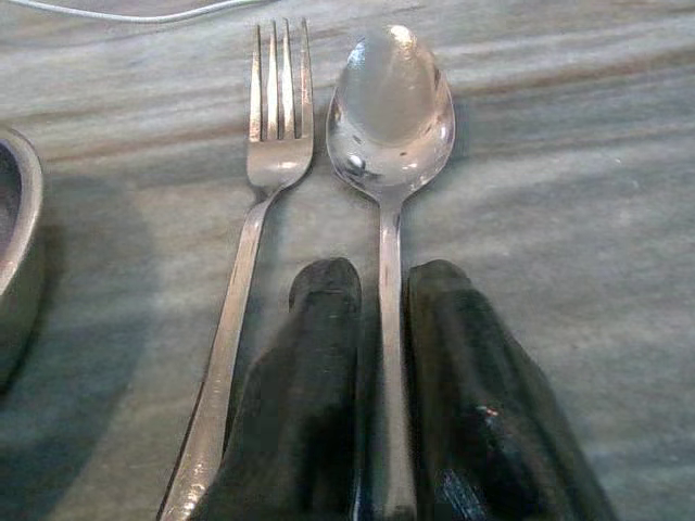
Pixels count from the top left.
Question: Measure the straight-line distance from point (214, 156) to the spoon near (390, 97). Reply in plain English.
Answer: Straight line: 5.7 cm.

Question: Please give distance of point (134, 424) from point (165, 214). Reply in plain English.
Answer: It comes to 5.8 cm.

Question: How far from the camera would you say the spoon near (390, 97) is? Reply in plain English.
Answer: About 12.9 cm from the camera.

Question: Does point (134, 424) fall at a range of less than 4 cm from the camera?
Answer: Nope.

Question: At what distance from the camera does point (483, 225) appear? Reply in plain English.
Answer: Maybe 11.4 cm.

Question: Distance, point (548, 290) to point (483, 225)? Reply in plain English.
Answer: Around 2.3 cm.

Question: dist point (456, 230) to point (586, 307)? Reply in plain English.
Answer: About 3.5 cm apart.

